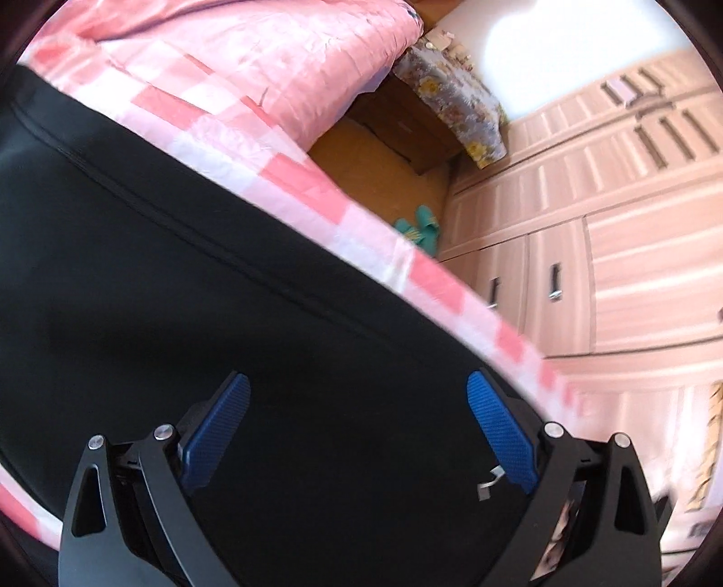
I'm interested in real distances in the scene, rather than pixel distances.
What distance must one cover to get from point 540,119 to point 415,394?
4.396ft

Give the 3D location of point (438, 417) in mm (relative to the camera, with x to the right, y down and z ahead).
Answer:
(57, 86, 182)

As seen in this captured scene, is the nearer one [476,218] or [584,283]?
[584,283]

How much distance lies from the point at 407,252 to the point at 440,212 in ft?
3.834

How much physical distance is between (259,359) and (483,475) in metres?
0.227

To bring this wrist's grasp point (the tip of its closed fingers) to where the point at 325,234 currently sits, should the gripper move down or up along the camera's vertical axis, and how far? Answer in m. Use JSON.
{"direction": "up", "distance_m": 0.072}

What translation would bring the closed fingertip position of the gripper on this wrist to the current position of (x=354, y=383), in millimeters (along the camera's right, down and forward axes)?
(-3, 15, 25)

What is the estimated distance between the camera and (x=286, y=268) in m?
0.141

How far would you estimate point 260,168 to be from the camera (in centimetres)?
14.3

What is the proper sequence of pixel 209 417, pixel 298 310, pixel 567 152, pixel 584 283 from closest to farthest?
1. pixel 209 417
2. pixel 298 310
3. pixel 584 283
4. pixel 567 152

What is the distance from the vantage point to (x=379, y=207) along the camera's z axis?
3.494ft

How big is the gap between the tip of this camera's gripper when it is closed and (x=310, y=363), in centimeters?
3.0

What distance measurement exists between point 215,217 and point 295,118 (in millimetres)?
275

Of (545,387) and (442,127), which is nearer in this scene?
(545,387)

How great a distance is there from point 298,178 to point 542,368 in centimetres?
32.4

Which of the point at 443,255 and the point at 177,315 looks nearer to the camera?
the point at 177,315

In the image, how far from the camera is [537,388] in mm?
266

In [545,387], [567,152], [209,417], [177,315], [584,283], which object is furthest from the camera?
[567,152]

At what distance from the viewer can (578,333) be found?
0.477 meters

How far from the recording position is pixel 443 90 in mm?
760

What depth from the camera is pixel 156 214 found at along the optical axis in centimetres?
11.0

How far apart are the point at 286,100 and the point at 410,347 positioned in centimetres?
33.5

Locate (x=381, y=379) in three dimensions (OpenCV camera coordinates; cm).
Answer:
(1.3, 4.9, 16.3)

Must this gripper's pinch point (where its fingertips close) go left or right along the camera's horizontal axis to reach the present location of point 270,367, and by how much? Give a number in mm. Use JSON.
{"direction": "left", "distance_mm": 46}

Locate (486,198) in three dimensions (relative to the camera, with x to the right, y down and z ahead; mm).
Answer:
(513, -403, 995)

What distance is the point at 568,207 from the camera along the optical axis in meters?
0.623

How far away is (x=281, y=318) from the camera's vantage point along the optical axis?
0.140m
